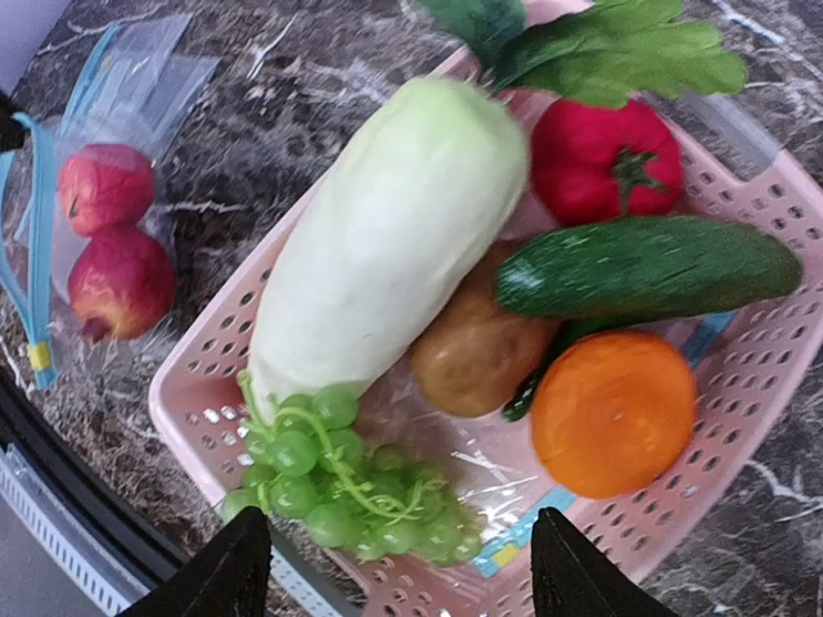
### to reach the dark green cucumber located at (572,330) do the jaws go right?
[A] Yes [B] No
[A]

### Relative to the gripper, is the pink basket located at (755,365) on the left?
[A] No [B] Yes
[A]

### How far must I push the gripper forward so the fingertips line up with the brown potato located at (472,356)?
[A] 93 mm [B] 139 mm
[A]

